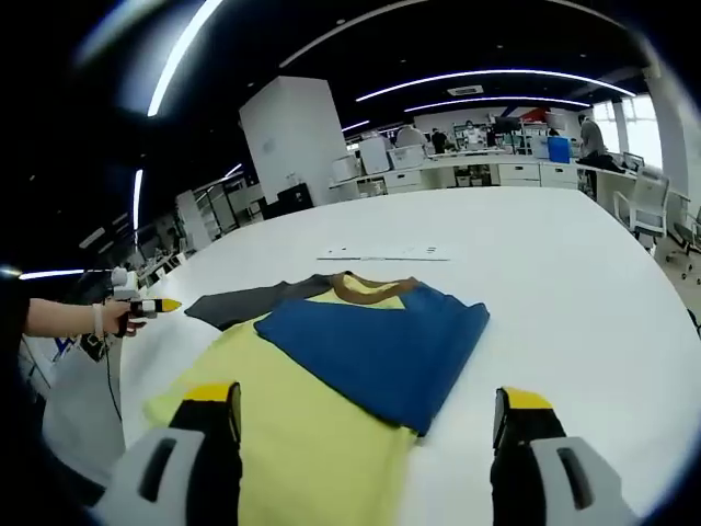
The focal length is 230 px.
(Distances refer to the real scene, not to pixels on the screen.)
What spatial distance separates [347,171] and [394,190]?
59.0cm

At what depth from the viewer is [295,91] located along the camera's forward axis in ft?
6.998

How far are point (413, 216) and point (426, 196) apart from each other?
0.246 metres

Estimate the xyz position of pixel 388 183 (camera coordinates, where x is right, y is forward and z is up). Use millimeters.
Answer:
(237, 2153, 959)

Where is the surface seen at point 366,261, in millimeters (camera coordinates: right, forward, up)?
(4, 434, 35)

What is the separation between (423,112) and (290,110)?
4.125m

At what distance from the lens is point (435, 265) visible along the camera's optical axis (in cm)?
35.1

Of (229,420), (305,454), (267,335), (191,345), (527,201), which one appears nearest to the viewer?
(229,420)

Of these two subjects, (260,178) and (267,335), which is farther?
(260,178)

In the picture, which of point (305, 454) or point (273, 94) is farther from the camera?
point (273, 94)

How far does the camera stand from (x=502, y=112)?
387.3cm

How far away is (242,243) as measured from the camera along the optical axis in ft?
3.297

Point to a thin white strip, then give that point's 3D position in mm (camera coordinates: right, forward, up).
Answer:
(385,253), at (39, 438, 50)

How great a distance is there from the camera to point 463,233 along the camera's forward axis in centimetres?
42.8

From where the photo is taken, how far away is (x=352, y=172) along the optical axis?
7.689ft

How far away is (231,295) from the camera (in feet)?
1.562

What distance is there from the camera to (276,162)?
255.1cm

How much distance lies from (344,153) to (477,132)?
3.449 metres

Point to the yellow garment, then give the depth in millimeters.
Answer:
[297, 423], 171 millimeters
